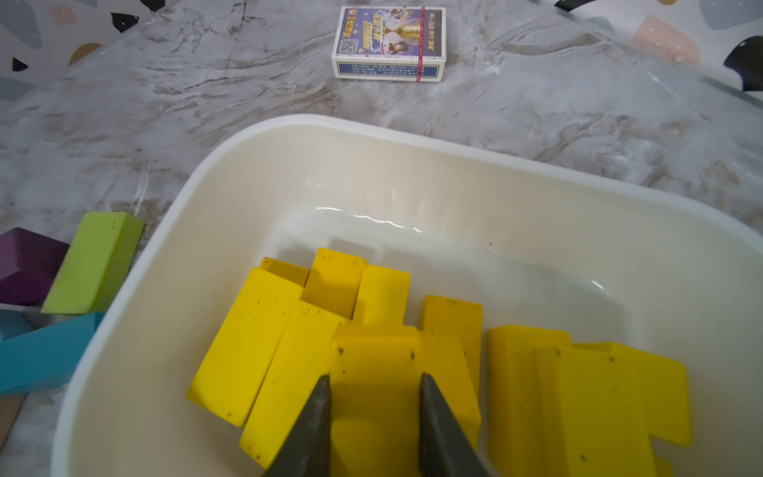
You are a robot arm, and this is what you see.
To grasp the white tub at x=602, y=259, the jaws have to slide right.
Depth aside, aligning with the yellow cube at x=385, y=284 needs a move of 0 cm right and 1 cm up.
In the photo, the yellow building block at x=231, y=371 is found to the left of the gripper.
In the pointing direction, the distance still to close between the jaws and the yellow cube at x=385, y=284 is 5 cm.
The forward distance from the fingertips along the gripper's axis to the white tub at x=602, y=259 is 6 cm.
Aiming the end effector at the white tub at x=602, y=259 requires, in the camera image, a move up.
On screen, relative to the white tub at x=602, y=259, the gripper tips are lower.
